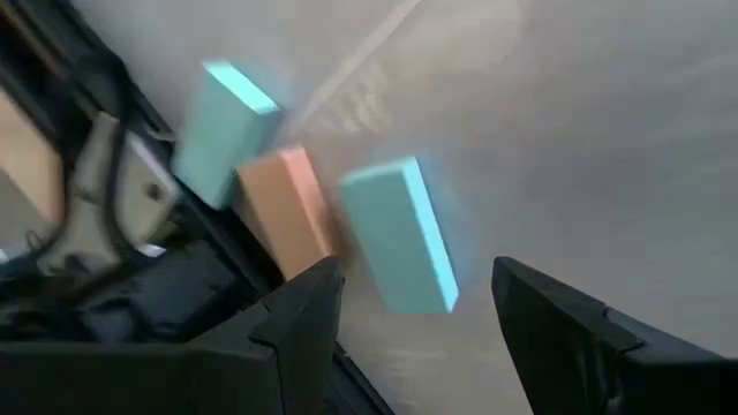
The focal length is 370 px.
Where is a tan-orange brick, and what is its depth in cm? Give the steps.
Position in the image: (290, 208)
Edges: (260, 224), (323, 197)
Size in the image = sqrt((323 - 260)^2 + (224 - 197)^2) = 69 px
True size: about 3.0 cm
Distance from the camera = focal length * true size / size in the image = 370 * 3.0 / 69 = 16.1 cm
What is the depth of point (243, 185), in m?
0.173
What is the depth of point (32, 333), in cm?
13.4
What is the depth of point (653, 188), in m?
0.114
